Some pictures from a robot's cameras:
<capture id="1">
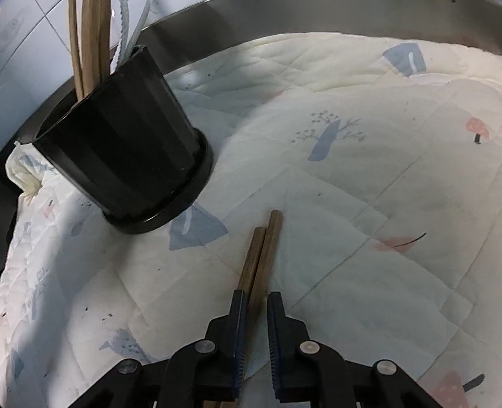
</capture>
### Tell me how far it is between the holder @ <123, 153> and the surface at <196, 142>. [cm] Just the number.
6.7

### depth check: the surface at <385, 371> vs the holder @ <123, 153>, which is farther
holder @ <123, 153>

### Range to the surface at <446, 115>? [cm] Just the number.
15.7

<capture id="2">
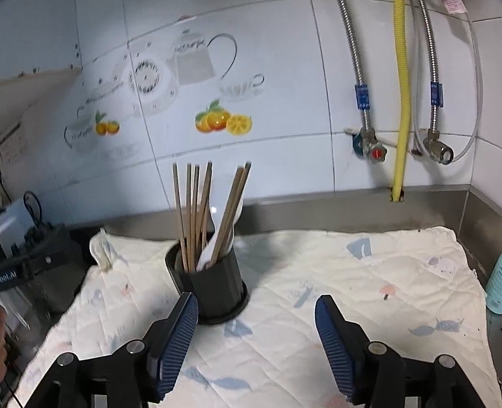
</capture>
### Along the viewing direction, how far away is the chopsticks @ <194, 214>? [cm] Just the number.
40.1

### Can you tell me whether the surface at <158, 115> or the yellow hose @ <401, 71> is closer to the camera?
yellow hose @ <401, 71>

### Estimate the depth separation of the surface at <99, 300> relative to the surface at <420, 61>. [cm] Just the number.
12.0

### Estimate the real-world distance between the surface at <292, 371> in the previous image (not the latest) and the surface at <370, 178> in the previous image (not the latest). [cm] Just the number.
12.7

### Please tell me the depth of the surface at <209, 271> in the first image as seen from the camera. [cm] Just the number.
14.7

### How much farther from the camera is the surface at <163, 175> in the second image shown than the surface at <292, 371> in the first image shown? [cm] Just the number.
41.4

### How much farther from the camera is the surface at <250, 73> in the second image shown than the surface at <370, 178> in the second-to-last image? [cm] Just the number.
22.8

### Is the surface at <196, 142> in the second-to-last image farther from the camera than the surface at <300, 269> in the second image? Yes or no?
no

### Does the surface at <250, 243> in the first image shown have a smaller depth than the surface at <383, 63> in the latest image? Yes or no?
yes

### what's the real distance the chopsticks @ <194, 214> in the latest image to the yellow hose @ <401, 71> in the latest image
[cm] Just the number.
40.8

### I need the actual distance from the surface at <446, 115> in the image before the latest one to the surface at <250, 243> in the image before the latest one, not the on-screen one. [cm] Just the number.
19.6

